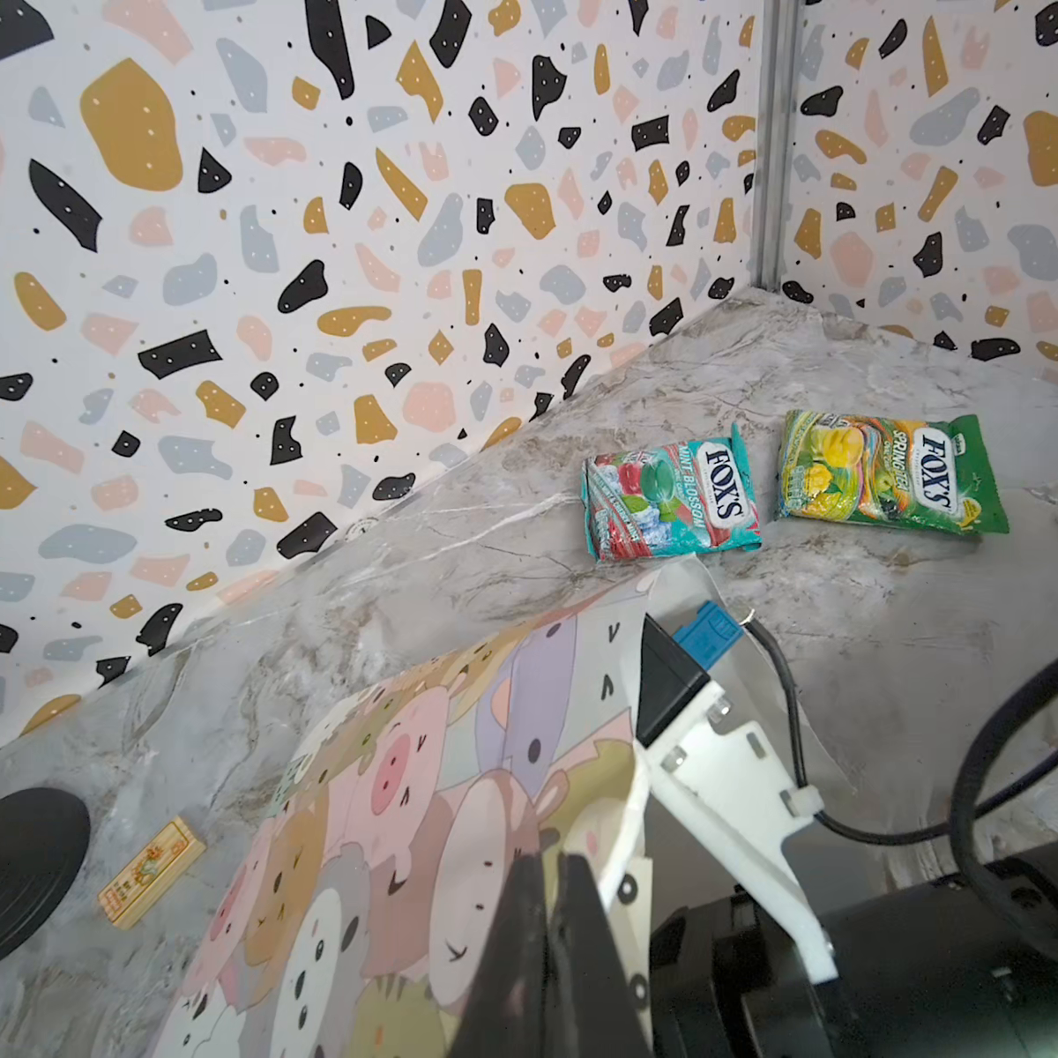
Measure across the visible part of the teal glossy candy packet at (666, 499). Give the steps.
Physical size ≈ 14.2 cm
Edges: (586, 512), (750, 486)
Size in the image = √((750 - 586)² + (512 - 486)²) = 166 px
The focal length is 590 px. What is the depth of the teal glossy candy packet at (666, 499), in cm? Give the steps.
Distance = focal length × physical size / size in the image = 590 × 14.2 / 166 = 50.5 cm
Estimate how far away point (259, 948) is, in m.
0.226
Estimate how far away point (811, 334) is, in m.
0.676
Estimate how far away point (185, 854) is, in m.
0.397
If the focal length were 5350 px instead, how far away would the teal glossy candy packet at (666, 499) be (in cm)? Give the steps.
Distance = focal length × physical size / size in the image = 5350 × 14.2 / 166 = 457.7 cm
